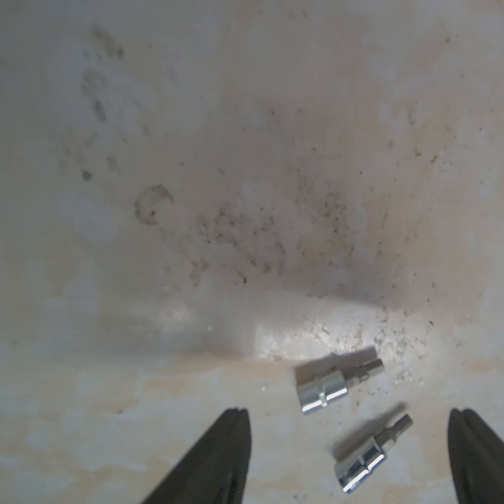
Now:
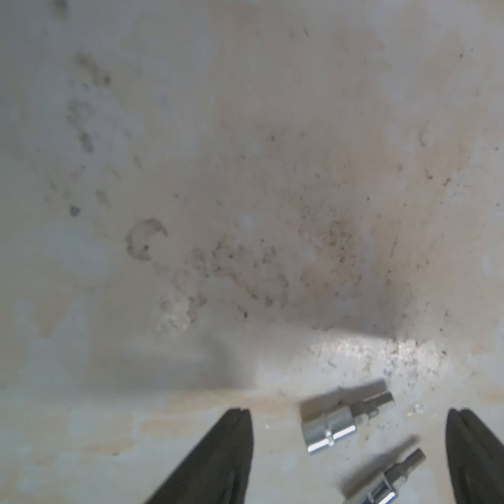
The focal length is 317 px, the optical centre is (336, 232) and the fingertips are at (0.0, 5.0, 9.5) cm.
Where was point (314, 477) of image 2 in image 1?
[307, 440]
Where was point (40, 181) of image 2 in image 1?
[55, 146]
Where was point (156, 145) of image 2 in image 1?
[164, 115]
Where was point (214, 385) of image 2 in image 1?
[214, 348]
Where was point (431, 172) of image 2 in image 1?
[420, 149]
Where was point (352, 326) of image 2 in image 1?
[345, 294]
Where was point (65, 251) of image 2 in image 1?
[77, 214]
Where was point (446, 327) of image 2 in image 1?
[433, 298]
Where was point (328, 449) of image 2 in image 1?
[321, 410]
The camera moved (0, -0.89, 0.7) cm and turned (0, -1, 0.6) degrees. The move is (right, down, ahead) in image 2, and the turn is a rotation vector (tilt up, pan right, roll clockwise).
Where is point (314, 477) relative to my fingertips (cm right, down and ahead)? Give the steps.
Same point in image 1: (307, 440)
Lens distortion: small
Corrected for the turn = (307, 440) rotated by (0, 1, -0.6) degrees = (315, 440)
Shift in y = 440 - 477 = -37 px
Pixels from centre = 440 - 232 = 208 px
Depth = (focal length × move down - pixels from centre × move ahead) / shift = (317 × (-0.89) - 208 × 0.7) / (-37) = (-282.13 - 145.6) / (-37) = -427.73 / (-37) = 11.6 cm
Right of the camera ≈ -0.8 cm
Down from the camera ≈ 8.4 cm
From the fingertips = (right, down, depth) - fingertips = (-0.8, 8.4, 11.6) - (0.0, 5.0, 9.5) = (-0.8, 3.4, 2.1) cm
Would the fingertips close on that exact spot? no
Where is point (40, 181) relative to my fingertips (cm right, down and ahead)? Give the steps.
Same point in image 1: (55, 146)
Lens distortion: small, but non-square pixels can throw off triangulation
Depth by eye ≈ 7.9 cm
Right of the camera = (x - centre x) × depth / focal length = (40 - 336) × 7.9 / 317 = -7.4 cm
Down from the camera = (y - centre y) × depth / focal length = (181 - 232) × 7.9 / 317 = -1.3 cm
From the fingertips = (right, down, depth) - fingertips = (-7.4, -1.3, 7.9) - (0.0, 5.0, 9.5) = (-7.4, -6.3, -1.6) cm
Would the fingertips close on that exact spot? no
